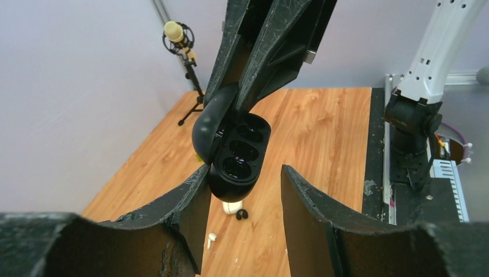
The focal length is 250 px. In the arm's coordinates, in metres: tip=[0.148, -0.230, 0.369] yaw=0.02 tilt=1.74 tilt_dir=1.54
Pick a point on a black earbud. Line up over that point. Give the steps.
Black earbud: at (241, 213)
Going straight down, the gripper lands at: (246, 170)
Error right in the image ≈ -0.118 m
Error up in the image ≈ 0.204 m, after correcting for the viewing angle (in raw pixels, the point is below the landing spot)
Image right, in the arm's axes = (cos(yaw), sin(yaw)) = (cos(0.02), sin(0.02)) = (1.000, 0.020)
Image up, in the arm's axes = (-sin(yaw), cos(yaw)) = (-0.020, 1.000)
Move = error right × image right + error up × image up = -0.118 × (1.000, 0.020) + 0.204 × (-0.020, 1.000) = (-0.122, 0.202) m
Target = tip + move = (0.148, -0.230) + (-0.122, 0.202) = (0.026, -0.028) m
Distance to move = √((-0.122)² + 0.202²) = 0.236 m
Lined up before moving (within 0.02 m)? 0.236 ≥ 0.02, so no
